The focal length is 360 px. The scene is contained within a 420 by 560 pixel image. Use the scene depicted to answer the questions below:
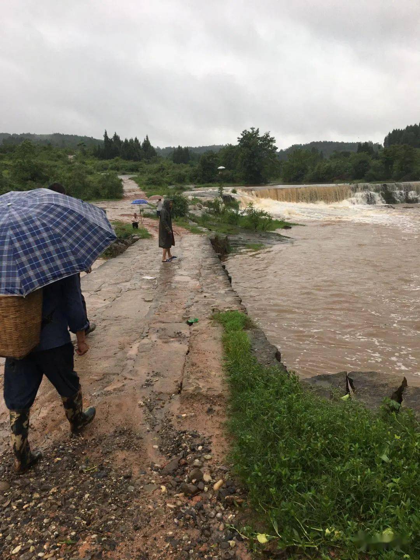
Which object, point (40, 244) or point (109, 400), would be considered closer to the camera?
point (40, 244)

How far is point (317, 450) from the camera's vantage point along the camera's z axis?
2.18 metres

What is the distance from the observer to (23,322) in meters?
2.09

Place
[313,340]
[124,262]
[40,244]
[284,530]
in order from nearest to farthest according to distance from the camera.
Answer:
[284,530] < [40,244] < [313,340] < [124,262]

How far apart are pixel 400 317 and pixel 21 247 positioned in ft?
21.1

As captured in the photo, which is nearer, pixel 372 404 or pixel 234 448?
pixel 234 448

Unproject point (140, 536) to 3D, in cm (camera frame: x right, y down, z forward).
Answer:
(-36, 134, 187)

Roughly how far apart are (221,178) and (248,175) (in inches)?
128

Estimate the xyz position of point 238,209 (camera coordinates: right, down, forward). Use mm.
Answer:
(1694, -4128, 21047)

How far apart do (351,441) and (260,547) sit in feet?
2.85

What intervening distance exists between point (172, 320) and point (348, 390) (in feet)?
7.72

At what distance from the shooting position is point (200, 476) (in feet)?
7.38

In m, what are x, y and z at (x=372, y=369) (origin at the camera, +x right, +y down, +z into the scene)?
(2.14, 1.18, 4.75)

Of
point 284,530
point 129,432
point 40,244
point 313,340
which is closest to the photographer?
point 284,530

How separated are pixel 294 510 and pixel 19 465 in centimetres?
171

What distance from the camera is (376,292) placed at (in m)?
8.09

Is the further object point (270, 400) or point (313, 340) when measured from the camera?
point (313, 340)

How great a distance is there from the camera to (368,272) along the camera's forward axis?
9.94 meters

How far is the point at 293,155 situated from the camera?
5397 centimetres

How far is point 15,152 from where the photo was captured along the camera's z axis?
3347 centimetres

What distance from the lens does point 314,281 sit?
8914 millimetres

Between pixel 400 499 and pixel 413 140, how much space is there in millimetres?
88437

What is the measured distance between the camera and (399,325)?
6199 millimetres
